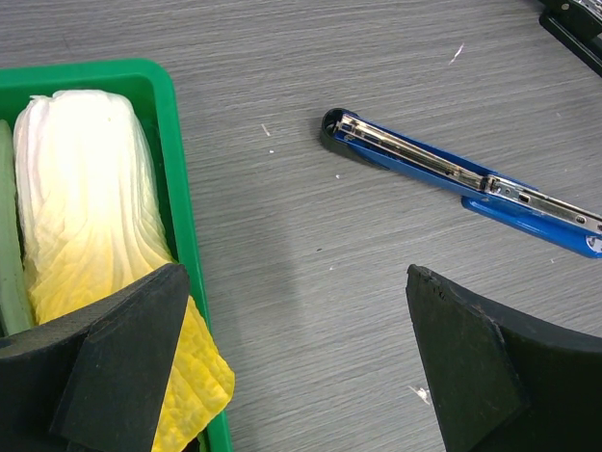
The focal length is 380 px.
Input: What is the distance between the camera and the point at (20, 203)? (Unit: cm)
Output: 20.0 centimetres
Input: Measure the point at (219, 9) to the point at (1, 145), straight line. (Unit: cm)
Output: 18.4 centimetres
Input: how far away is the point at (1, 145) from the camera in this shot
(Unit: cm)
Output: 21.0 centimetres
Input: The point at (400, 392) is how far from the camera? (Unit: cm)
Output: 29.7 centimetres
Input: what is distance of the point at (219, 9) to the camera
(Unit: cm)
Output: 29.7 centimetres
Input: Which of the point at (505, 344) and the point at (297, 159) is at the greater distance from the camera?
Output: The point at (297, 159)
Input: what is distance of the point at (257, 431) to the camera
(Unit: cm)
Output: 27.5 centimetres
